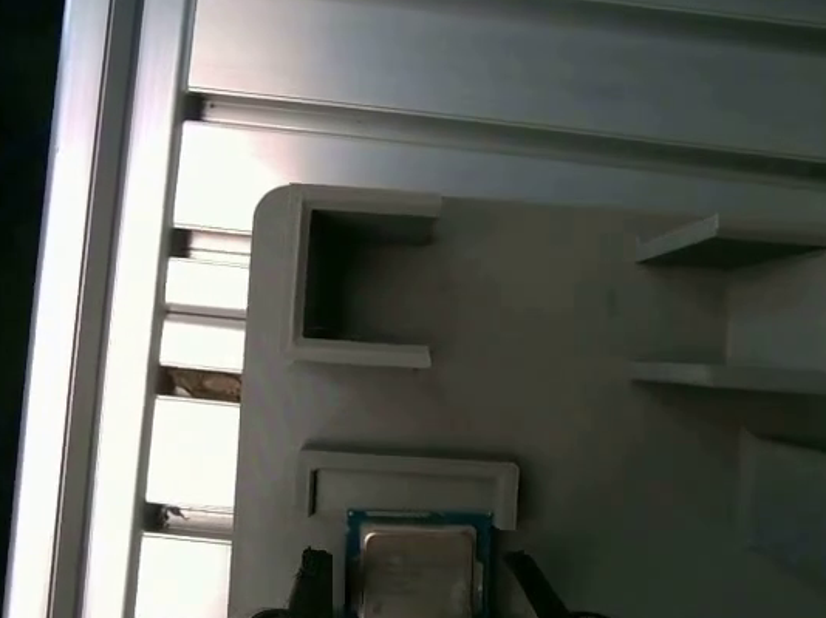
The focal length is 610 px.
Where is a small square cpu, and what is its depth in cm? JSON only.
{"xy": [415, 564], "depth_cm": 15.6}
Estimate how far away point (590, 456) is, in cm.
17.1
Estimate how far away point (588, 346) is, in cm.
17.1
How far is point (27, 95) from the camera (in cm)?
100.0
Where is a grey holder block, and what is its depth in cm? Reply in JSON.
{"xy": [789, 278], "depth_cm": 14.7}
